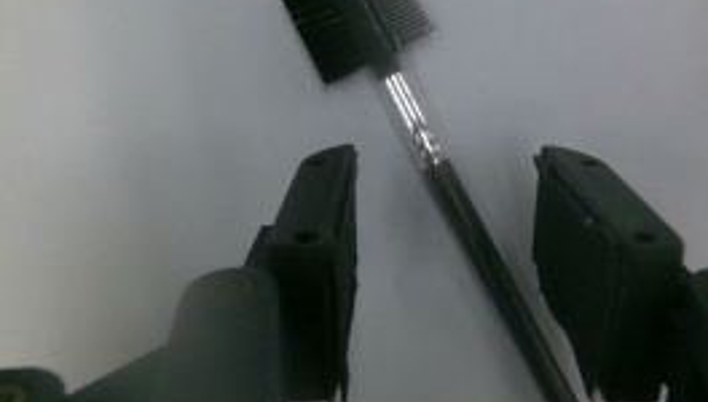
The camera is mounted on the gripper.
the small black brush at <358, 6> / the surface at <682, 357> distance	8.6 centimetres
depth to the small black brush at <358, 6>	11.8 centimetres
depth reading for the surface at <446, 306>	12.3 centimetres
the surface at <132, 156> z distance from camera	12.9 centimetres
the surface at <682, 357> observed depth	6.6 centimetres
